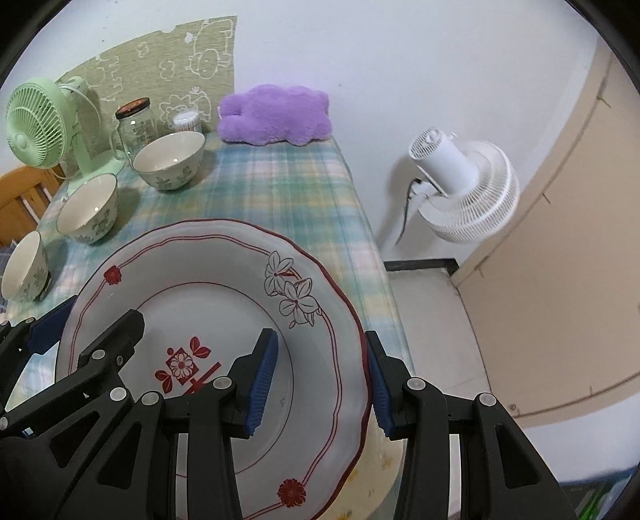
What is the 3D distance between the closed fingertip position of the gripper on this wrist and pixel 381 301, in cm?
16.9

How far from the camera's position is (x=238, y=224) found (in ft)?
0.419

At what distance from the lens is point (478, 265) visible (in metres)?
1.017

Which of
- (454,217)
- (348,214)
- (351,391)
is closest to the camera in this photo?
(351,391)

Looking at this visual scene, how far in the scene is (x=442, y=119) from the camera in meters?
0.499

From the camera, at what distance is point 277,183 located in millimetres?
371

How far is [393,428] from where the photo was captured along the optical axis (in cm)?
6.2

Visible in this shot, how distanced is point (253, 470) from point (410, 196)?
23.26 inches

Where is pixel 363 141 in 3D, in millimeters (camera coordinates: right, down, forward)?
(115, -340, 561)

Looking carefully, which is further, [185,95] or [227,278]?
[185,95]

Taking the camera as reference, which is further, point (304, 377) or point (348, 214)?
point (348, 214)

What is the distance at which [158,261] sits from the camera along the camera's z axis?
0.124m

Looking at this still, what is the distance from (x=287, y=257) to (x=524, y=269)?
41.92 inches

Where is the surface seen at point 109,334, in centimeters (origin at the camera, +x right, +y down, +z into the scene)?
(-9.7, 2.8, 8.1)

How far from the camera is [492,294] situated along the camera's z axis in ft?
3.089

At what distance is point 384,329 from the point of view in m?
0.263

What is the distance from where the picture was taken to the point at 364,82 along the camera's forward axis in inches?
16.35

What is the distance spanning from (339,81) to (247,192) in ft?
1.097

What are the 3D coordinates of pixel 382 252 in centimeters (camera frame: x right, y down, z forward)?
(27.2, -9.2, 101.4)

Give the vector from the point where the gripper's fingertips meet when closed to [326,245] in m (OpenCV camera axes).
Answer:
(0.010, -0.073, 0.186)

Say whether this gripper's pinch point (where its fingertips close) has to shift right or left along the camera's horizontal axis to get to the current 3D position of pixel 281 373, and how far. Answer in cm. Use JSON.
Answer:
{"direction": "left", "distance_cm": 1.9}

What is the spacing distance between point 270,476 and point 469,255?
1.277 metres

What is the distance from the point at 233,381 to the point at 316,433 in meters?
0.046

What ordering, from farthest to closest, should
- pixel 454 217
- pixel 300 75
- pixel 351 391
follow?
1. pixel 454 217
2. pixel 300 75
3. pixel 351 391

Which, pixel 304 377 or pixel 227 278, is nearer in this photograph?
pixel 304 377

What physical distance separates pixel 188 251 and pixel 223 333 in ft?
0.169

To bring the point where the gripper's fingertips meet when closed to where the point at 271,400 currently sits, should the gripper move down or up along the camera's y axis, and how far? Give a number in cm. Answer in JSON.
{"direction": "down", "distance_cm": 2.6}
